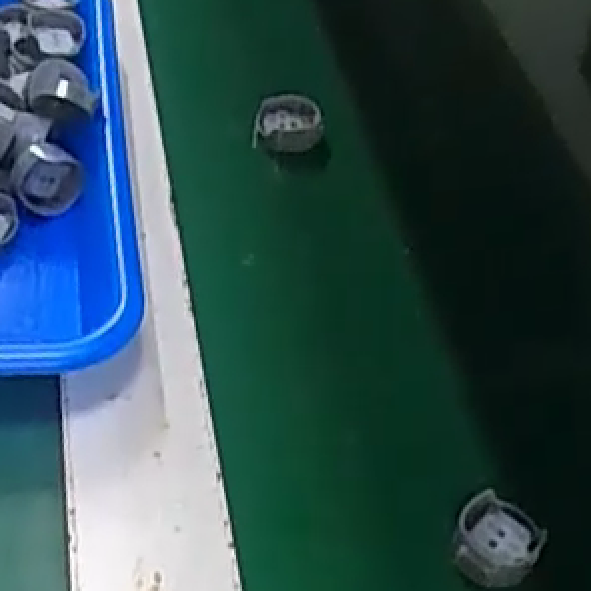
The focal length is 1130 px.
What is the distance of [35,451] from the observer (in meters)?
0.37

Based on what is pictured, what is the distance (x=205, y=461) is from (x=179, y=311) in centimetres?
7.0

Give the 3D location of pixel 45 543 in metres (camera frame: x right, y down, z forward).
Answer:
(-0.076, 0.075, 0.344)

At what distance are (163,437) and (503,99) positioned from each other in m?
0.92

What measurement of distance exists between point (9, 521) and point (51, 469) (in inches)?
0.85

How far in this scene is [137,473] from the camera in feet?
1.19

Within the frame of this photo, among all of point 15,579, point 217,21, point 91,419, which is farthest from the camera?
point 217,21

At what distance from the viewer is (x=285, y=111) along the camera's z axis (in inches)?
20.37

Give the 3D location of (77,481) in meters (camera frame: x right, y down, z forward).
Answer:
(-0.069, 0.058, 0.356)

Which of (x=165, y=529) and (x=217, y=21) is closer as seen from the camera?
(x=165, y=529)

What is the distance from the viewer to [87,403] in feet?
1.24

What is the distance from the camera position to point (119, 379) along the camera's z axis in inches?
15.20

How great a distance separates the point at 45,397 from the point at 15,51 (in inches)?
7.25

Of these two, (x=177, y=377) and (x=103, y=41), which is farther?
(x=103, y=41)

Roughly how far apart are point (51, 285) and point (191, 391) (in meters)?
0.07

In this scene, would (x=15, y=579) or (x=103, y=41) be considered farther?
(x=103, y=41)

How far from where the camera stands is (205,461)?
0.37 metres

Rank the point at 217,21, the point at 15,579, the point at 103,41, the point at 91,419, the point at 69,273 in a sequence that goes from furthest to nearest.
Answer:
the point at 217,21, the point at 103,41, the point at 69,273, the point at 91,419, the point at 15,579

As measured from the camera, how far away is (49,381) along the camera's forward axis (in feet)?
1.23

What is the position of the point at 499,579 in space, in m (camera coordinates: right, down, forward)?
(0.063, 0.088, 0.368)

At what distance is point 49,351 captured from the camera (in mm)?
365

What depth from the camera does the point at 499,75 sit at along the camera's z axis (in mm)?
1201

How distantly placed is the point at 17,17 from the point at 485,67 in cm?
79.6
